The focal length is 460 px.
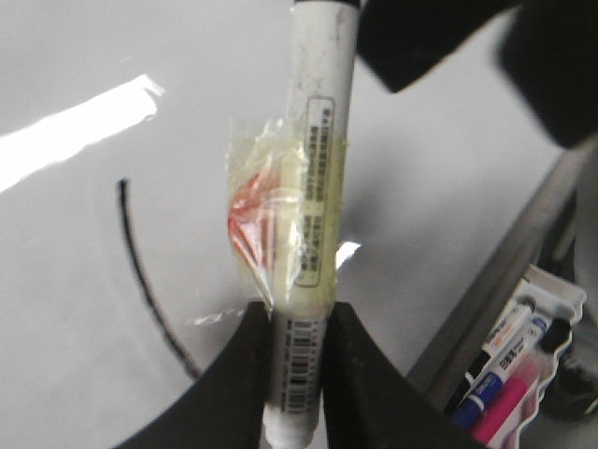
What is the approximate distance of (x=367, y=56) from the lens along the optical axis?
0.459 feet

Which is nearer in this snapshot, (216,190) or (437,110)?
(216,190)

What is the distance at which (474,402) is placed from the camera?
354 millimetres

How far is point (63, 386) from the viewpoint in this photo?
142 mm

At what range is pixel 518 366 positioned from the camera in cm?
37.8

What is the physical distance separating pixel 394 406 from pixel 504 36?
104 millimetres

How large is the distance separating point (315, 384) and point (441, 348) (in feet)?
0.395

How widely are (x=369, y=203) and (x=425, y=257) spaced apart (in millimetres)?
39

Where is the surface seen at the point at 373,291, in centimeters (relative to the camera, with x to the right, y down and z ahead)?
(3.3, 3.8, 20.5)

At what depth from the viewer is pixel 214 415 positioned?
0.224 feet

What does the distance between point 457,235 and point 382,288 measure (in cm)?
6.2

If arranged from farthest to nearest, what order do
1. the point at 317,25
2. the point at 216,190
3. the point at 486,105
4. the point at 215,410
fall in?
the point at 486,105 > the point at 216,190 > the point at 317,25 > the point at 215,410

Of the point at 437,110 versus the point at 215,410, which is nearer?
the point at 215,410

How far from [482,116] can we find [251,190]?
22.0cm

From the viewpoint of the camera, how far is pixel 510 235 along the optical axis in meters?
0.266

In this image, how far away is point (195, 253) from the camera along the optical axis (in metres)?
0.175

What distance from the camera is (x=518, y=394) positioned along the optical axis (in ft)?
1.186

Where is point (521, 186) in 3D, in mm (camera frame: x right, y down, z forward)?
(137, -12, 287)

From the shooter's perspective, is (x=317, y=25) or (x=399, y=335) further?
(x=399, y=335)

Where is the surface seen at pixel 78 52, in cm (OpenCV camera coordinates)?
(-8.6, -5.9, 18.1)

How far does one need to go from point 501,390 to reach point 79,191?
0.342m

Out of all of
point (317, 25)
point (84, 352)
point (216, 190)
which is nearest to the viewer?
point (317, 25)

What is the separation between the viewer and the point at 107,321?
15.4 centimetres
